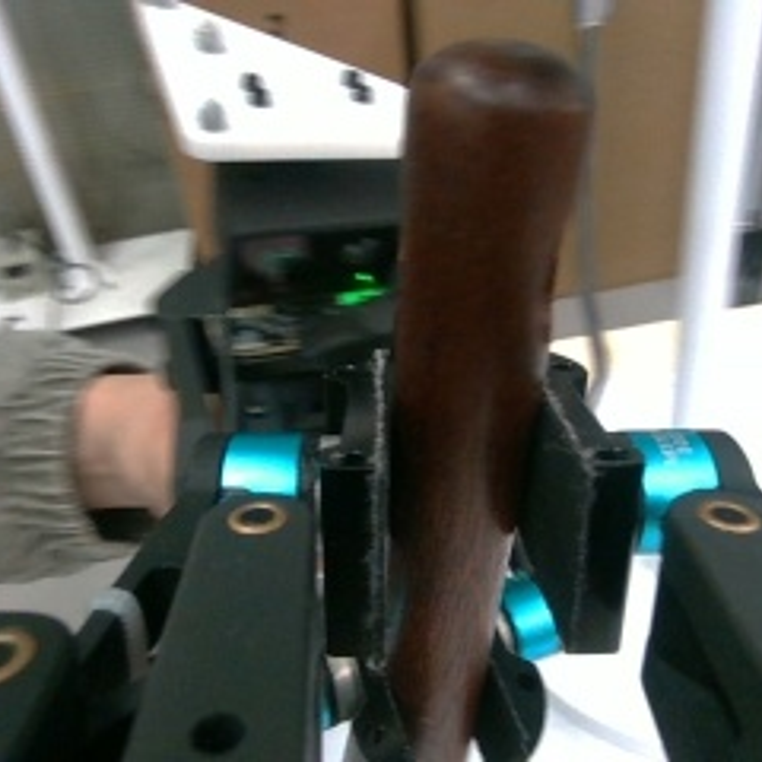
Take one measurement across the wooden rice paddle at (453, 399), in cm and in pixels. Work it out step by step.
Actual size ≈ 1.7 cm
Endpoints: (396, 393), (538, 409)
Size in pixels = √((538 - 396)² + (409 - 393)²) = 143 px
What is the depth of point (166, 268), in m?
2.33
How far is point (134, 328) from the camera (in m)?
2.10
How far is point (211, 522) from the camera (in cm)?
6.5
